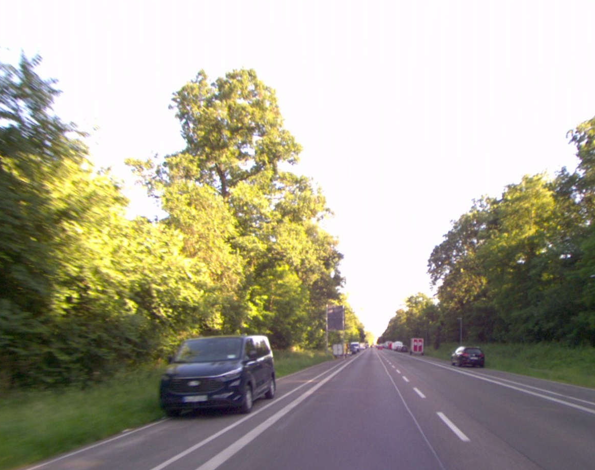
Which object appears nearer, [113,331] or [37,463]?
[37,463]

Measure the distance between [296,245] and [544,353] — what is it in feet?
65.2

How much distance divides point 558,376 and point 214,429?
16.4 m

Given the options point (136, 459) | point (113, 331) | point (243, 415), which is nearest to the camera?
point (136, 459)

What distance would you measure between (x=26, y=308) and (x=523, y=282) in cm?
3948

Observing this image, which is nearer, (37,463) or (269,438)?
(37,463)

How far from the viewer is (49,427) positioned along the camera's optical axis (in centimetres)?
868

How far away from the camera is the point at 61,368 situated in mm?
15853

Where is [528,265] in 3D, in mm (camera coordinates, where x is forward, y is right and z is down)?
(39743, 20962, 2428)

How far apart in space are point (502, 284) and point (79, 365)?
3704 centimetres

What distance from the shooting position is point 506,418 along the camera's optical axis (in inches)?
343

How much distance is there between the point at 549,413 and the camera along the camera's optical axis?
9349 millimetres

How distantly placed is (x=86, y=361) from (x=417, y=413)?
41.0ft

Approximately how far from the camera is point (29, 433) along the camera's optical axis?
7493 mm

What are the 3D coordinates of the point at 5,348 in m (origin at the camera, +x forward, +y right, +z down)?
(12.55, -7.18, 2.94)

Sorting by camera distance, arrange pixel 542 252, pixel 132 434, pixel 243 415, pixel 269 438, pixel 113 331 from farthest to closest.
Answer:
pixel 542 252
pixel 113 331
pixel 243 415
pixel 132 434
pixel 269 438

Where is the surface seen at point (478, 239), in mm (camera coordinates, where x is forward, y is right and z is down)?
(68776, 27627, 425)

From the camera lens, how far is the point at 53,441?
788cm

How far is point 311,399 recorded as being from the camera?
45.8ft

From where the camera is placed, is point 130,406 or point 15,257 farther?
point 15,257

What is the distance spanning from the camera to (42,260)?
43.8ft

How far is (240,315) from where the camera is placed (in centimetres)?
3407

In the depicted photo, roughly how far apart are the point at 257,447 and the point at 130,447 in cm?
241
